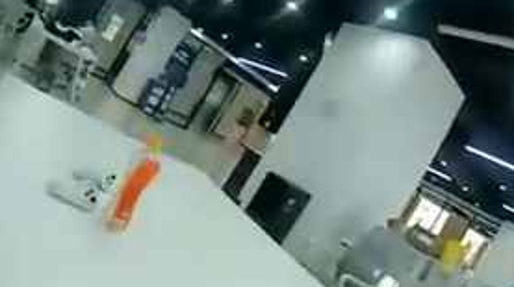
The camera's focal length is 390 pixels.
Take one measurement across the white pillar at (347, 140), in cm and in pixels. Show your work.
Actual size ≈ 140.5 cm
Edge pixels: (293, 108), (417, 182)
Size in pixels = √((417 - 293)² + (182 - 108)²) = 144 px
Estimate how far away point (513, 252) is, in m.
6.58
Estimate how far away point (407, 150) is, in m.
3.36
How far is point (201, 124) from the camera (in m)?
6.12
